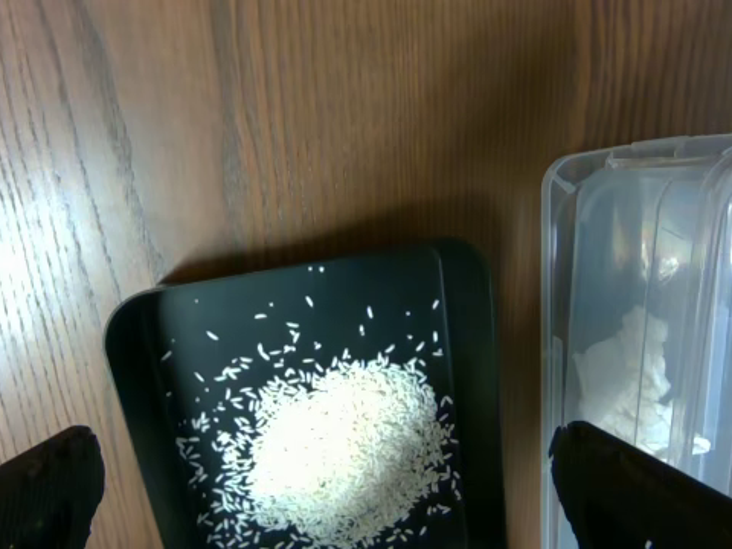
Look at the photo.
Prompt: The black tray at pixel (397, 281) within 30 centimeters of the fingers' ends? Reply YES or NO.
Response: YES

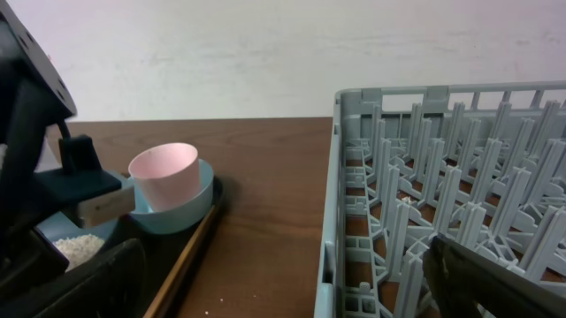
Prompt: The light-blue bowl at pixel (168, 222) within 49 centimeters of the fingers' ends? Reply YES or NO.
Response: YES

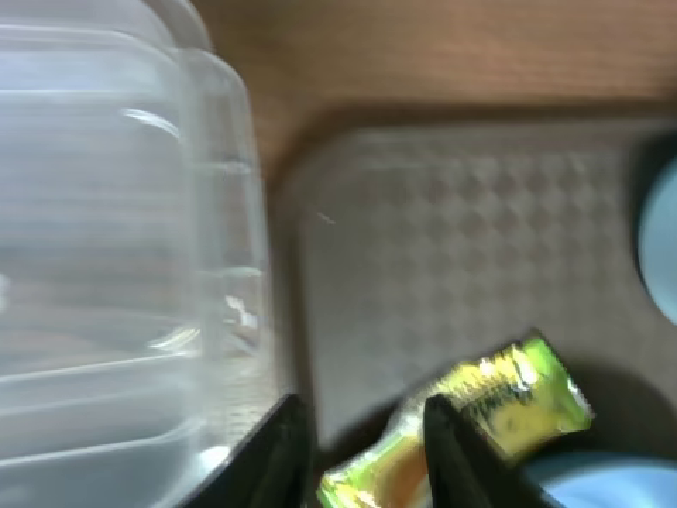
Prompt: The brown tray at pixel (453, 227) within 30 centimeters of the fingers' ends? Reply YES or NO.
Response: YES

